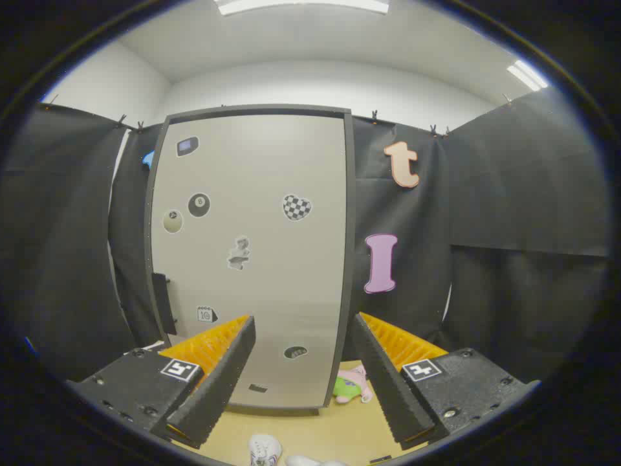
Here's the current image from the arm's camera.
What is the depth value of point (x=412, y=167)?
[1] 1.029 meters [2] 0.609 meters
Answer: 1
What is the depth value of point (x=454, y=283)?
[1] 0.470 meters [2] 0.258 meters [3] 1.564 meters [4] 0.858 meters
Answer: 4
What is the depth value of point (x=332, y=179)?
[1] 0.625 meters [2] 0.330 meters
Answer: 2
What is the depth value of point (x=279, y=191)?
[1] 0.696 meters [2] 0.325 meters [3] 0.475 meters
Answer: 2
What is the depth value of point (x=157, y=259)?
[1] 0.676 meters [2] 0.313 meters
Answer: 2
What is the depth value of point (x=382, y=216)?
[1] 1.029 meters [2] 2.137 meters [3] 0.238 meters [4] 0.495 meters
Answer: 1
In this picture, how far from the camera is point (x=166, y=251)?
[1] 0.161 meters [2] 0.083 meters [3] 0.314 meters
Answer: 3
